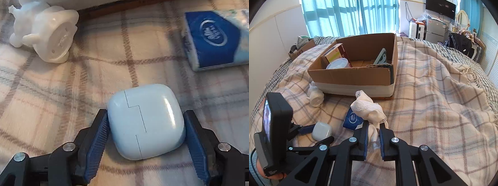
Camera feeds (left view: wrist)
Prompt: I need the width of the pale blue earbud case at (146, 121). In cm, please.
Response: Close to 4.6 cm.

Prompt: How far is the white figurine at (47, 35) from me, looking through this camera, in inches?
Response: Around 4.5 in.

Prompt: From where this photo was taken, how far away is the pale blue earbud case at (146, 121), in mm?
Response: That's 102 mm.

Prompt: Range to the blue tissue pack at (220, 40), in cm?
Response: Approximately 13.2 cm.

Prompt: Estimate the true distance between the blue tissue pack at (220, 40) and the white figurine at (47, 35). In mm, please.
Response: About 136 mm, straight-line.

